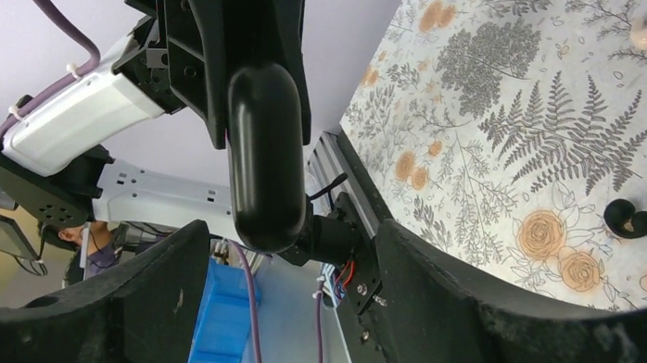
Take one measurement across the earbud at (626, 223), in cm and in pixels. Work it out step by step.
True span ≈ 1.9 cm
Edges: (620, 236), (635, 209)
Apparent span = √((635 − 620)² + (236 − 209)²) = 31 px
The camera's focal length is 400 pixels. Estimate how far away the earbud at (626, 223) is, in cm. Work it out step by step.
Depth = focal length × true span ÷ apparent span = 400 × 1.9 ÷ 31 = 24.5 cm
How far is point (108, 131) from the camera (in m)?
0.36
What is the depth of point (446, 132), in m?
0.45
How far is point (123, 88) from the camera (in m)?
0.32
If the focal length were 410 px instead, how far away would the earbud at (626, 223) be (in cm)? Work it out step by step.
Depth = focal length × true span ÷ apparent span = 410 × 1.9 ÷ 31 = 25.1 cm
